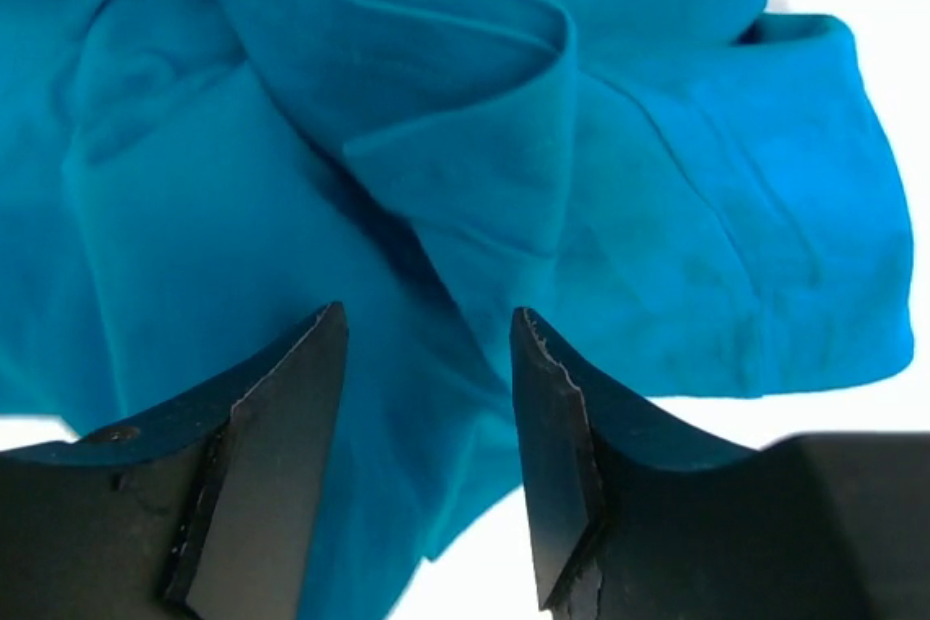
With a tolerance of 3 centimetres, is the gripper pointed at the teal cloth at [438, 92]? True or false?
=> false
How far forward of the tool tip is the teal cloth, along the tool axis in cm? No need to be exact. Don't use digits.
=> three centimetres
